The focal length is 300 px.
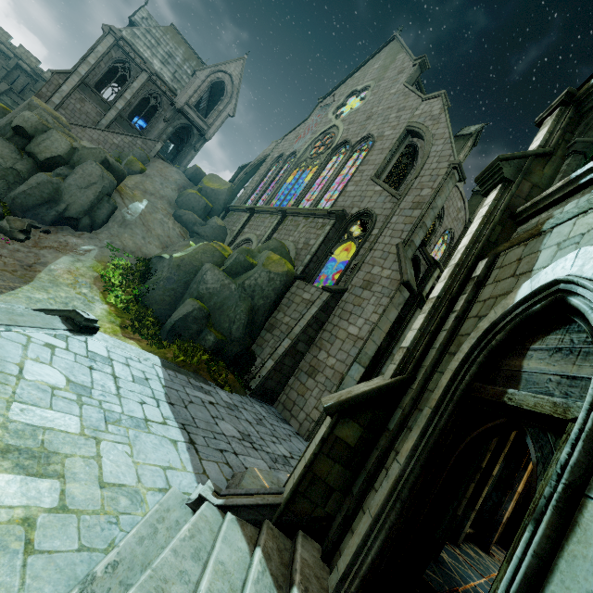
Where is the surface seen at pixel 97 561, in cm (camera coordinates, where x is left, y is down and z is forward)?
(197, 262, 293)

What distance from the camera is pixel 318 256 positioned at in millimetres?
16891

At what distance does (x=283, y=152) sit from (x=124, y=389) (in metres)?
27.8

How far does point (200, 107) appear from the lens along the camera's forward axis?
38.0 m

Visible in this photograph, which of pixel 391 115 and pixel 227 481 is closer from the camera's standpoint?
pixel 227 481

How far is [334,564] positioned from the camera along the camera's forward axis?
144 inches

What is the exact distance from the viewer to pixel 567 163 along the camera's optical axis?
503cm

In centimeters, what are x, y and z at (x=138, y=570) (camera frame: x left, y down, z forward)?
(161, 279, 302)

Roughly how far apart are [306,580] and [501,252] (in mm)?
4995

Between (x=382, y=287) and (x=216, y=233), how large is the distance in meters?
17.1

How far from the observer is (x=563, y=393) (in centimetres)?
228

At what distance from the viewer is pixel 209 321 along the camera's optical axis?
1314 cm

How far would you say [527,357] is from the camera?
287 cm

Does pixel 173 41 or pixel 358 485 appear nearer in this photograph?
pixel 358 485

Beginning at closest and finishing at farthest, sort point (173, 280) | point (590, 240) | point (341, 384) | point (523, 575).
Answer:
point (523, 575) → point (590, 240) → point (341, 384) → point (173, 280)

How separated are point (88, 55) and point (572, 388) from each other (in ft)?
124

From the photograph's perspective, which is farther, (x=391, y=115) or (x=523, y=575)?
(x=391, y=115)

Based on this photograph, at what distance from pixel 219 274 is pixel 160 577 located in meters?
12.1

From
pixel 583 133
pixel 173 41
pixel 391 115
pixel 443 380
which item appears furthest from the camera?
pixel 173 41

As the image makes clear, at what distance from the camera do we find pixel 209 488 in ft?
15.2

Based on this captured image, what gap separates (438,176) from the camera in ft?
47.3

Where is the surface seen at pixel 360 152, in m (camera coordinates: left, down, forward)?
(-4.47, -9.99, 20.56)

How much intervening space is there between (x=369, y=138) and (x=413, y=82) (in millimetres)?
5891
